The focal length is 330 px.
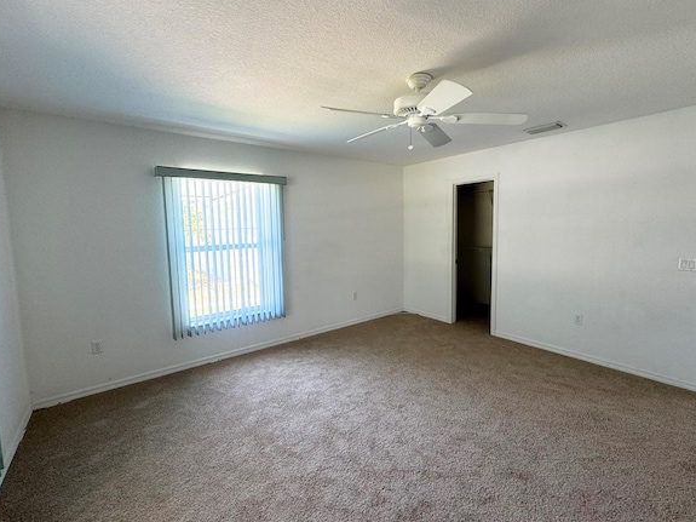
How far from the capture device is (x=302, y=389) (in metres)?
2.97

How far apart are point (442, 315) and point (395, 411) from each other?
2.54 m

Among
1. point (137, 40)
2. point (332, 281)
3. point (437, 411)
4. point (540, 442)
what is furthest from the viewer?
point (332, 281)

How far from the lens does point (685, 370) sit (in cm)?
276

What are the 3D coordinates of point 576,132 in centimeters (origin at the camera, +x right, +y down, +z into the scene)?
(237, -133, 327)

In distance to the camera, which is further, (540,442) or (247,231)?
(247,231)

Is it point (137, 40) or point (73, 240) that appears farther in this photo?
point (73, 240)

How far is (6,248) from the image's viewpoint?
2490mm

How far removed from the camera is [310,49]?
5.57 ft

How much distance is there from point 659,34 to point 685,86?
103 cm

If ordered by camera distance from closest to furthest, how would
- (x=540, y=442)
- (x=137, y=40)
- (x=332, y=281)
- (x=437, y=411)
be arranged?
(x=137, y=40) → (x=540, y=442) → (x=437, y=411) → (x=332, y=281)

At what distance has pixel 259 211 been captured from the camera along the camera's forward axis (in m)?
3.72

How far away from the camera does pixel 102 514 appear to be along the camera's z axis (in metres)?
1.74

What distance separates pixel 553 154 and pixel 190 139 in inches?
150

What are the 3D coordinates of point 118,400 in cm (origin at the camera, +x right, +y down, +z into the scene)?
(-194, 117, 286)

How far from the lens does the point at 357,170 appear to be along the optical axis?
15.2 feet

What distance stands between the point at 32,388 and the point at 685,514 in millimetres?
4348

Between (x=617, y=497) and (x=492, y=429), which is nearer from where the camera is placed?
(x=617, y=497)

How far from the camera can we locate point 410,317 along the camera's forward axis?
5041mm

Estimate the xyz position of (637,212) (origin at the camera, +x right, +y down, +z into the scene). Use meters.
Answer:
(2.68, -0.45, 2.94)

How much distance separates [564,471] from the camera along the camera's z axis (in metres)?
1.89

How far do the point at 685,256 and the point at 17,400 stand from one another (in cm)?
534

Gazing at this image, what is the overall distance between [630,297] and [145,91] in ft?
14.5
